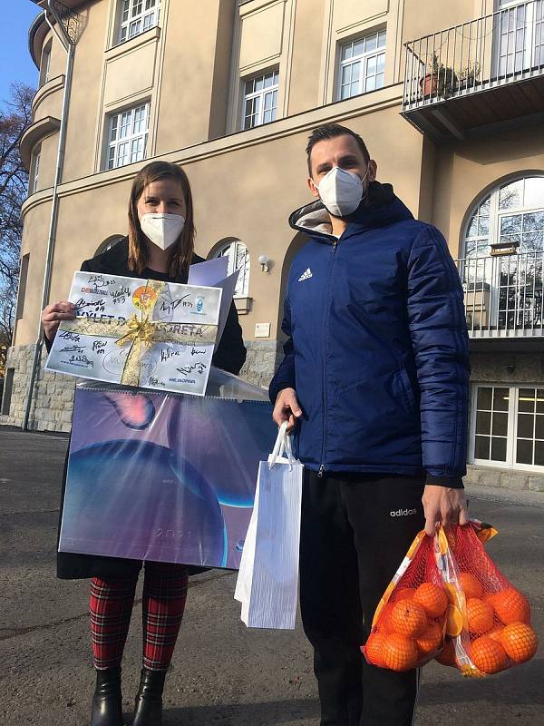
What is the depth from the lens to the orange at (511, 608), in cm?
150.8
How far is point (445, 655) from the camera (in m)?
1.505
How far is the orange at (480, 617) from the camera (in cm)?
147.9
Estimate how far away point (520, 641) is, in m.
1.459
